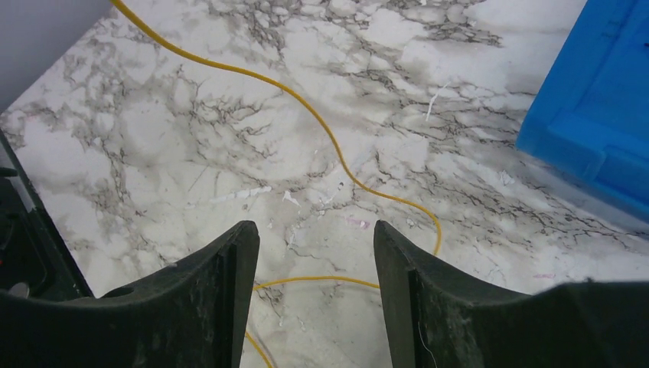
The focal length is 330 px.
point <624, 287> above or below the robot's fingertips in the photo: below
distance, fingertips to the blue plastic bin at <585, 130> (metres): 0.144
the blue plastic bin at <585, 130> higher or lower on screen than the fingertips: higher
